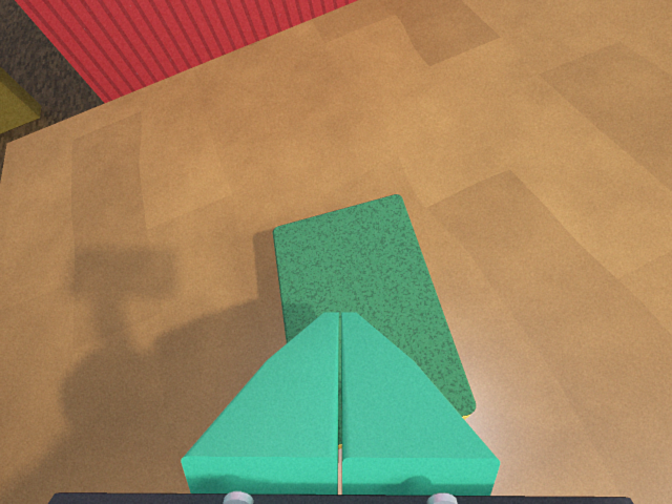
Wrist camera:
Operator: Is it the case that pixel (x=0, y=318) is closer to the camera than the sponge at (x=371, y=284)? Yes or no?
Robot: No.
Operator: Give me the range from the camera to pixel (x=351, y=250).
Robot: 16.8 cm.
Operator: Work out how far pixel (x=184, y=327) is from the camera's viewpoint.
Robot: 19.8 cm.
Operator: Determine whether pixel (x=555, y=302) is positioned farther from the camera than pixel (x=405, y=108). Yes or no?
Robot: No.
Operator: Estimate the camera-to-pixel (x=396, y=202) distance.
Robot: 17.6 cm.
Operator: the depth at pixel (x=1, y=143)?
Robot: 151.3 cm.
